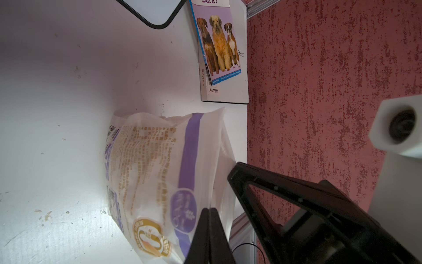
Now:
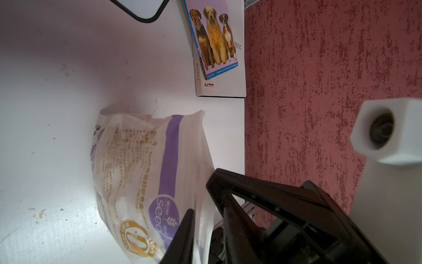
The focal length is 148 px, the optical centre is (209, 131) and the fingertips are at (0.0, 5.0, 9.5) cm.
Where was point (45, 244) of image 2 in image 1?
[50, 248]
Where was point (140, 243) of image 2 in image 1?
[153, 243]
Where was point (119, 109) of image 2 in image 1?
[128, 111]
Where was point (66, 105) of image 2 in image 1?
[78, 106]
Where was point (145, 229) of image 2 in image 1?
[161, 226]
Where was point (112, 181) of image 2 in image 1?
[129, 177]
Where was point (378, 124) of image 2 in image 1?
[397, 121]
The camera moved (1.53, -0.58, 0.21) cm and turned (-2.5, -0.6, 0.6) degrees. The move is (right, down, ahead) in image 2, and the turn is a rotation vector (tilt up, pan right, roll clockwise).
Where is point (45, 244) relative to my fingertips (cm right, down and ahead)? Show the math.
Same point in image 1: (50, 248)
Lens distortion: small, but non-square pixels can throw off triangulation
Estimated depth ≈ 19.3 cm
Right of the camera ≈ -21.4 cm
Down from the camera ≈ 13.8 cm
From the fingertips = (right, down, depth) - fingertips = (-21.4, 13.8, 19.3) - (0.0, 5.0, 9.5) = (-21.4, 8.8, 9.8) cm
If I closed now, would that point be between the fingertips? no
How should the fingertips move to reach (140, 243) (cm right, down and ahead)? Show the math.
Same point in image 1: (153, 243)
Lens distortion: small
Without the rotation = (153, 243) rotated by (2.5, 0.6, -0.6) degrees = (158, 233)
Disparity in x = 158 - 140 = 18 px
Pixels from centre = 158 - 209 = -51 px
Depth = (focal length × move right - pixels from centre × move ahead) / disparity = (148 × 1.53 - (-51) × 0.21) / 18 = (226.44 - (-10.71)) / 18 = 237.15 / 18 = 13.2 cm
Right of the camera ≈ -6.2 cm
Down from the camera ≈ 9.4 cm
From the fingertips = (right, down, depth) - fingertips = (-6.2, 9.4, 13.2) - (0.0, 5.0, 9.5) = (-6.2, 4.4, 3.7) cm
If I closed now, would that point be between the fingertips? no
